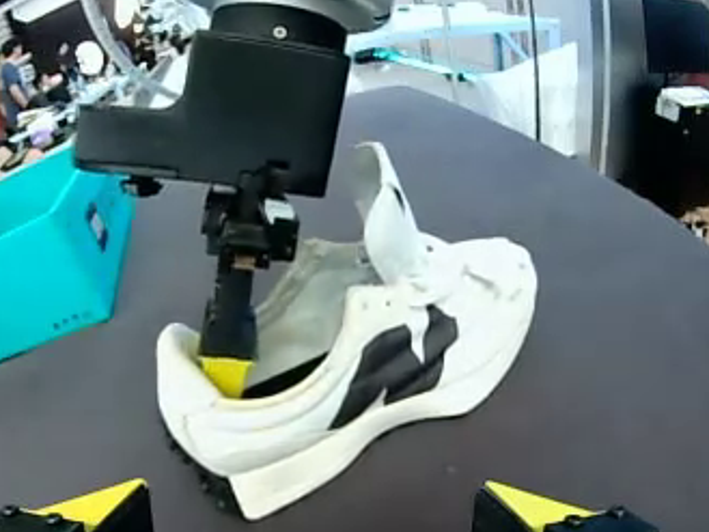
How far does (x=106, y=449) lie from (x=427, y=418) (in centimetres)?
24.7

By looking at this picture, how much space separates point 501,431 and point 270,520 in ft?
0.520

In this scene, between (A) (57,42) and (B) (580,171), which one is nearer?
(B) (580,171)

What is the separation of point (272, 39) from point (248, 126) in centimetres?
3.6

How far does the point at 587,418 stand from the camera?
270 mm

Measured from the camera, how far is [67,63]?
517.7cm

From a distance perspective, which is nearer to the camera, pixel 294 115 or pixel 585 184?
pixel 294 115

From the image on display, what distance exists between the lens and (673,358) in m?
0.295

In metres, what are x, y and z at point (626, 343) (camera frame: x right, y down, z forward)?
(0.221, 0.056, 0.318)

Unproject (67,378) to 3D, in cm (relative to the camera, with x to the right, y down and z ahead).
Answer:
(-28.1, 10.5, 37.4)

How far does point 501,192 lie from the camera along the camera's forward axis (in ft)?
1.781

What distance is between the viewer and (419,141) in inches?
28.35

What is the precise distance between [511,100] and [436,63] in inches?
114.58

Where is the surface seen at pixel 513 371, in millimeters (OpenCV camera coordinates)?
(119, 75, 316)

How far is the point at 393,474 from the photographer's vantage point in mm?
261

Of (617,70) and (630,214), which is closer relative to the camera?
(630,214)

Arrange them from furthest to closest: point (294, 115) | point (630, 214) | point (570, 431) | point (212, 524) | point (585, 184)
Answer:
point (585, 184) → point (630, 214) → point (570, 431) → point (212, 524) → point (294, 115)

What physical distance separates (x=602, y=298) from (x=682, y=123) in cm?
185.6

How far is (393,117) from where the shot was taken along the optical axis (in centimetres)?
84.8

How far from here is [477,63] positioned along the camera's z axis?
3300 millimetres

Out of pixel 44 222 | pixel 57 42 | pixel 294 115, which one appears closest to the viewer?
pixel 294 115

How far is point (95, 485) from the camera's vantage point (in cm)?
27.0

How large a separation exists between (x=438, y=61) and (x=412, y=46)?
0.600 m
